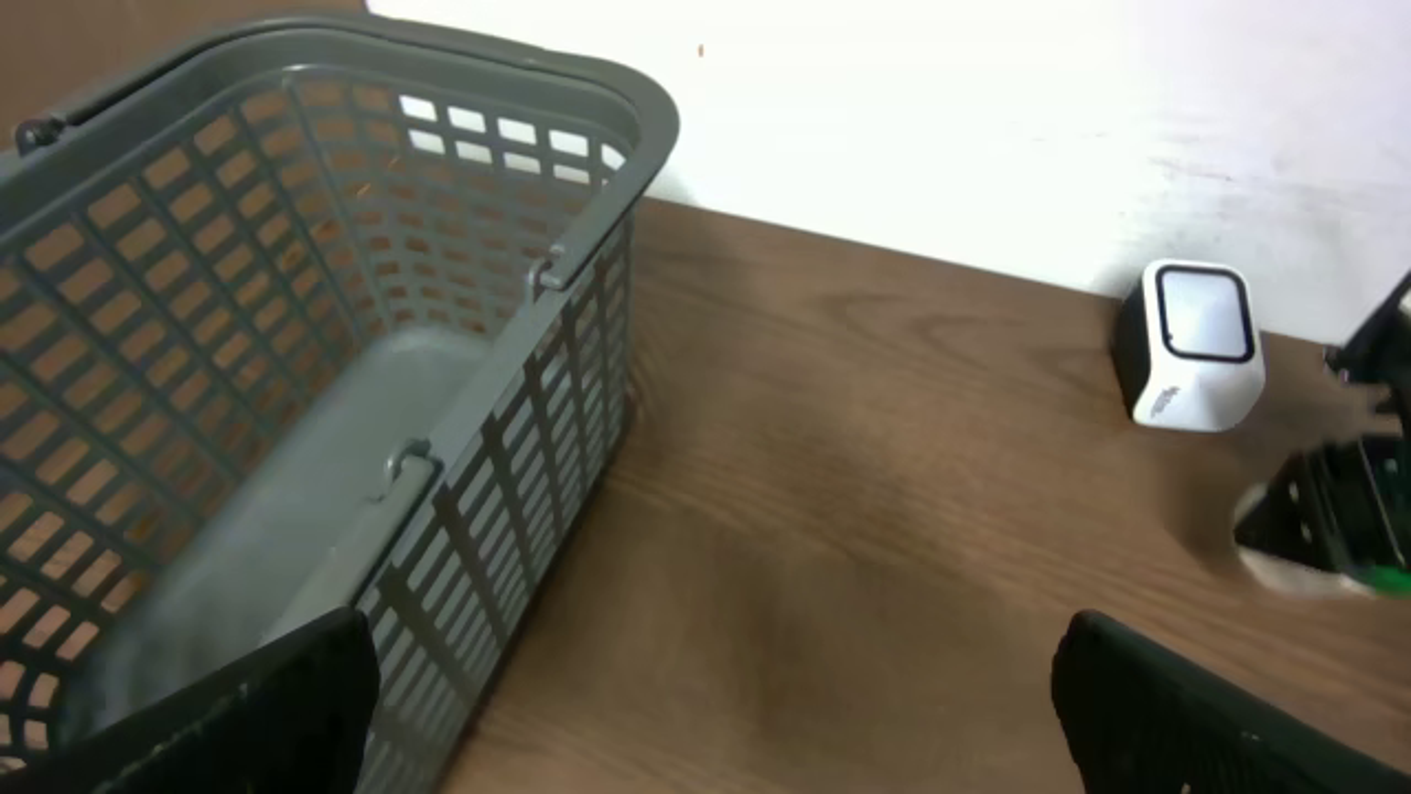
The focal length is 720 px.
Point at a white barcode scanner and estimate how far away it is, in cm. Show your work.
Location: (1187, 356)
Endpoints: (1188, 261), (1188, 428)
Size in the image = 428 - 261 = 167 px
True size ≈ 13.7 cm
Depth = focal length · true size / size in the image = 720 · 13.7 / 167 = 59.1 cm
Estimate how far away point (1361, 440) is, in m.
0.352
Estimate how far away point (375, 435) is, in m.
0.548
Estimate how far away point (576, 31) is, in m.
0.664
